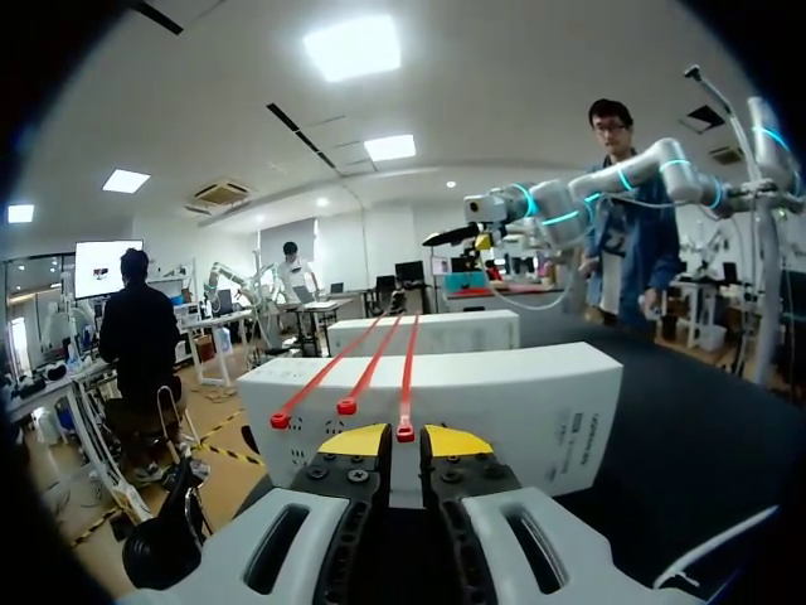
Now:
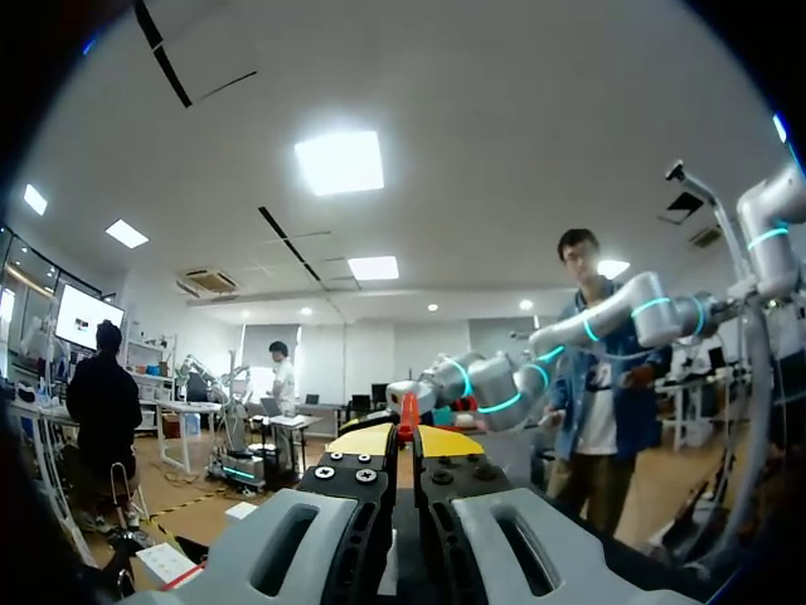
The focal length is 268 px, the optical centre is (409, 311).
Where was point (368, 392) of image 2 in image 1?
[392, 272]
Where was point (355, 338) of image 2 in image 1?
[374, 222]
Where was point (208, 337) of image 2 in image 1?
[225, 251]
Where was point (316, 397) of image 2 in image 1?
[341, 285]
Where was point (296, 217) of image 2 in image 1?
[308, 107]
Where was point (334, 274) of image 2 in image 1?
[349, 158]
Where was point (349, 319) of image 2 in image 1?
[366, 203]
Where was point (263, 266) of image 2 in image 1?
[275, 164]
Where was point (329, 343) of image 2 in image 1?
[348, 230]
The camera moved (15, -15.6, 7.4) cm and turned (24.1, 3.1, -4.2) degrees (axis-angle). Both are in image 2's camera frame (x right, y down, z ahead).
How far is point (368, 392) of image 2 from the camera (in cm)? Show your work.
In image 1: (392, 272)
Lens distortion: small
Without the rotation = (392, 272) rotated by (-24.1, -3.1, 4.2) degrees = (375, 385)
Disparity in x = 375 - 368 = 7 px, too small to triangulate
Depth by eye ≈ 499.3 cm
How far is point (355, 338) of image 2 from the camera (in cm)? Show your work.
In image 1: (374, 222)
Lens distortion: small
Without the rotation = (374, 222) rotated by (-24.1, -3.1, 4.2) degrees = (363, 335)
Disparity in x = 363 - 355 = 8 px, too small to triangulate
Depth by eye ≈ 532.7 cm
